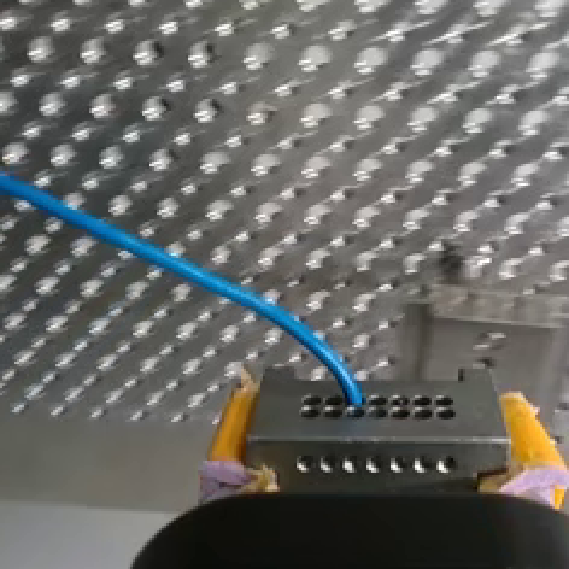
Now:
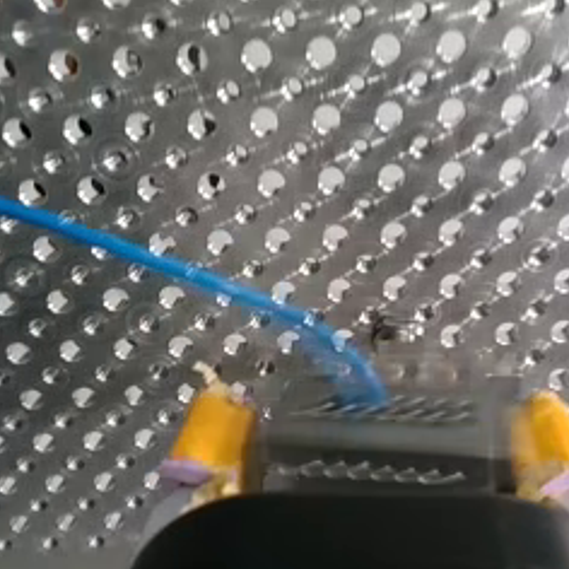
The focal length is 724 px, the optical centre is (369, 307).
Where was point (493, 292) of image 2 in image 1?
[554, 233]
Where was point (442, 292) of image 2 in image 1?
[507, 229]
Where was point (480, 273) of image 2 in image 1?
[546, 214]
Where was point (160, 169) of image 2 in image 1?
[269, 95]
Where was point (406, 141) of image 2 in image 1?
[496, 88]
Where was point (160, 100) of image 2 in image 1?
[277, 31]
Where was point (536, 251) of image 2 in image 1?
out of view
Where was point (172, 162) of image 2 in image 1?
[281, 90]
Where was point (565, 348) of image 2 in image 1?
out of view
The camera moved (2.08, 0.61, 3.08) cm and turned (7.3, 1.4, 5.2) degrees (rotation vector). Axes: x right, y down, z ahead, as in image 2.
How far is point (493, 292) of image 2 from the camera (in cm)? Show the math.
Same point in image 1: (554, 233)
Lens distortion: small
Corrected for the turn = (554, 233) rotated by (-7.3, -1.4, -5.2) degrees = (531, 310)
Shift in x = 531 - 493 = 38 px
Pixels from centre = 531 - 369 = 162 px
Depth = (focal length · move right - pixels from centre · move ahead) / shift = (724 · 2.08 - 162 · 3.08) / 38 = (1505.92 - 498.96) / 38 = 1006.96 / 38 = 26.5 cm
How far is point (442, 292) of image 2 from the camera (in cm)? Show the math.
Same point in image 1: (507, 229)
Lens distortion: small
Corrected for the turn = (507, 229) rotated by (-7.3, -1.4, -5.2) degrees = (485, 310)
Shift in x = 485 - 442 = 43 px
Pixels from centre = 485 - 369 = 116 px
Depth = (focal length · move right - pixels from centre · move ahead) / shift = (724 · 2.08 - 116 · 3.08) / 43 = (1505.92 - 357.28) / 43 = 1148.64 / 43 = 26.7 cm
